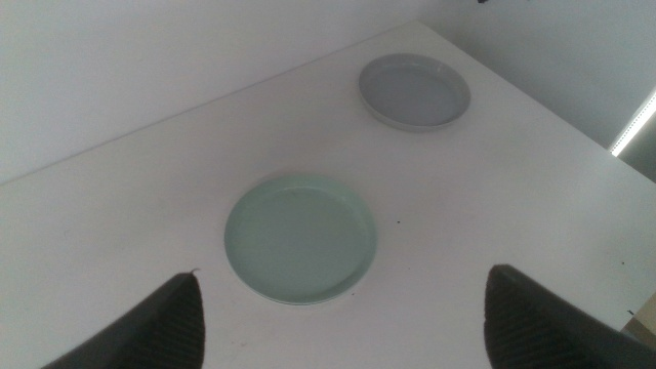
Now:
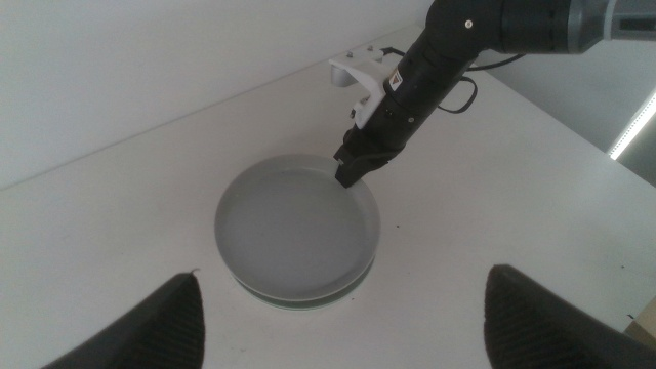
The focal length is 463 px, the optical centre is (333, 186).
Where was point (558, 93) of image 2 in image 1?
[559, 90]
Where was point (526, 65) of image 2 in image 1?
[528, 62]
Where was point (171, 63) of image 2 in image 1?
[173, 59]
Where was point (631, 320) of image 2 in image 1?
[631, 316]
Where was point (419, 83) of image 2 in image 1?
moved
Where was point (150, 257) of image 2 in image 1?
[152, 253]
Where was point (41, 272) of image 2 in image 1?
[44, 267]
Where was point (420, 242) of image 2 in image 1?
[421, 238]
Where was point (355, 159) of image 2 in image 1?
moved
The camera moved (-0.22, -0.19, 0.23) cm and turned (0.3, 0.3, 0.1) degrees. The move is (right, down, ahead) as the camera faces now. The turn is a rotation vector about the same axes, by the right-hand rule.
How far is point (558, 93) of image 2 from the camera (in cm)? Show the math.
In image 1: (559, 90)
Lens distortion: small
Without the rotation = (559, 90) rotated by (-0.3, -0.3, -0.1) degrees = (556, 92)
Parallax in x = 556 - 558 = -2 px, too small to triangulate
Depth: about 88.1 cm
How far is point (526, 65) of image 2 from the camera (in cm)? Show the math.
In image 1: (528, 62)
Lens distortion: small
Without the rotation = (528, 62) rotated by (-0.3, -0.3, -0.1) degrees = (525, 65)
Parallax in x = 525 - 526 = -1 px, too small to triangulate
Depth: about 90.6 cm
